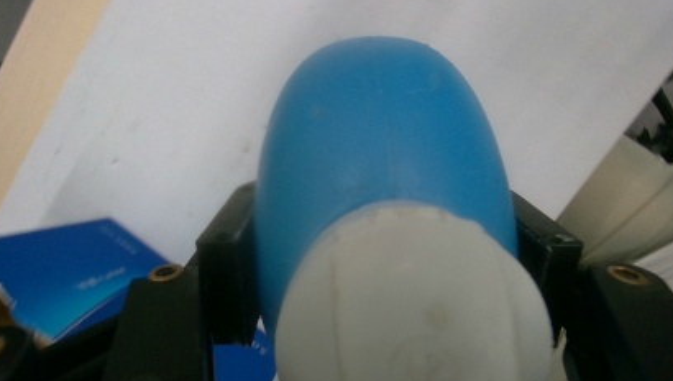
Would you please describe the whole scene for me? A smooth blue and white object fills the middle of the view, with black gripper fingers on both sides. Behind it is a pale, mostly white surface with a light wood-coloured strip at the upper left. A blue item with light printing lies at the lower left, and something beige is partly visible at the right.
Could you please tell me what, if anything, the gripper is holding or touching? The gripper has a smooth blue and white object between its black fingers.
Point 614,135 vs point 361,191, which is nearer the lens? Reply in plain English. In this photo, of point 614,135 and point 361,191, the one closer to the camera is point 361,191.
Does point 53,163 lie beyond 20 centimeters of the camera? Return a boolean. True
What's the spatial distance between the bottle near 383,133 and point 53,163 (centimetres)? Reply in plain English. Going straight from the bottle near 383,133 to point 53,163 covers 45.4 centimeters.
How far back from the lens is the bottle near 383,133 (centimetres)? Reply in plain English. Measured from the camera, the bottle near 383,133 is 7.7 centimeters away.
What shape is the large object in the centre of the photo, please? It looks like a smooth, elongated oval with a rounded end.
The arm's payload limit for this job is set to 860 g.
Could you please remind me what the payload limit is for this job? 860 g
